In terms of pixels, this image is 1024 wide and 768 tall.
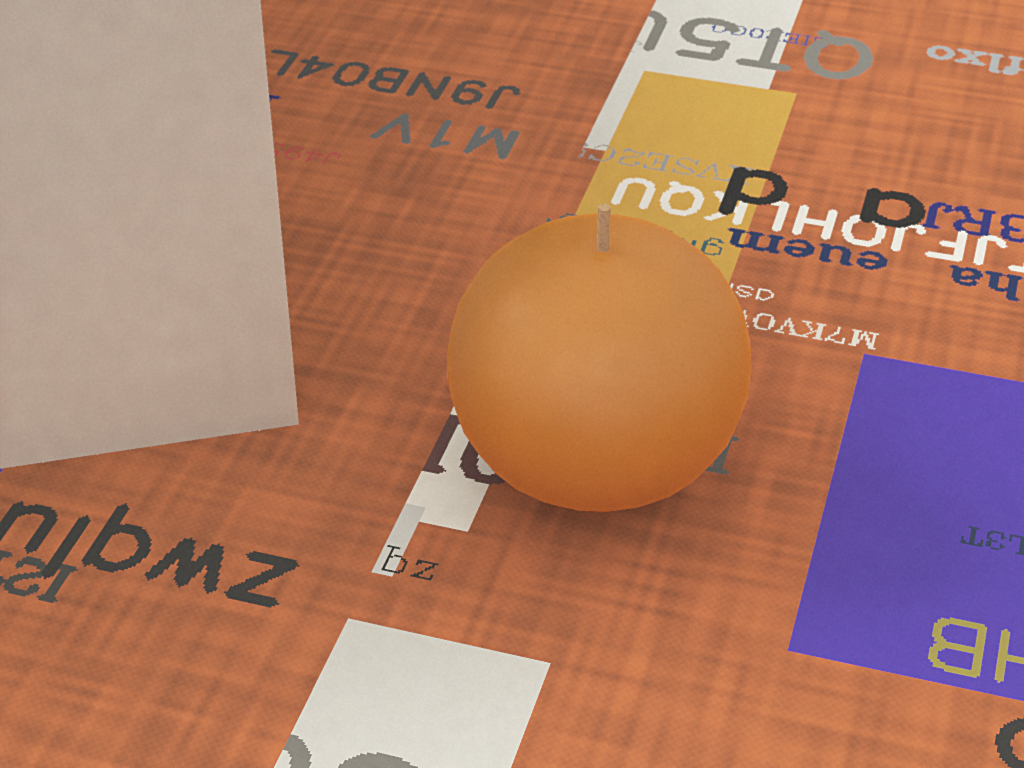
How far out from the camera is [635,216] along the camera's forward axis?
0.52 metres

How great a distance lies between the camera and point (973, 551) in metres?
0.42

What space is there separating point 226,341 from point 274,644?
2.83 inches

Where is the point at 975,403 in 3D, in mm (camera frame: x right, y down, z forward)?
(107, 5, 456)

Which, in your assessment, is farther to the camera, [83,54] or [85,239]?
[85,239]

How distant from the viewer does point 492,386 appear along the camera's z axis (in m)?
0.40

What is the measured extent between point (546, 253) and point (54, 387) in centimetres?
11.3

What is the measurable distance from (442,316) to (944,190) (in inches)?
5.64

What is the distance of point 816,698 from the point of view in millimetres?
387

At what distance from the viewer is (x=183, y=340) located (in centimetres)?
42.9

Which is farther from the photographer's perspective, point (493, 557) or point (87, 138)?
point (493, 557)

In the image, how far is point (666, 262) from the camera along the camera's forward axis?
0.40 meters

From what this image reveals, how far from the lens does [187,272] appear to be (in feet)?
1.37

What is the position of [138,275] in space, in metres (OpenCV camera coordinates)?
(-0.079, -0.023, 0.415)

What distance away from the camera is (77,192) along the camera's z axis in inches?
15.72

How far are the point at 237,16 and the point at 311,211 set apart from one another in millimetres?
137

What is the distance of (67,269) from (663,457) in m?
0.13

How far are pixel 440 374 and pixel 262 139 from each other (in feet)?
0.28

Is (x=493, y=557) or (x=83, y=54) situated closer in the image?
(x=83, y=54)

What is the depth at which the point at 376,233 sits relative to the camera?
509mm

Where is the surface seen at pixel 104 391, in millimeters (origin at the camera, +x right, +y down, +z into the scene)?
(-89, 2, 432)
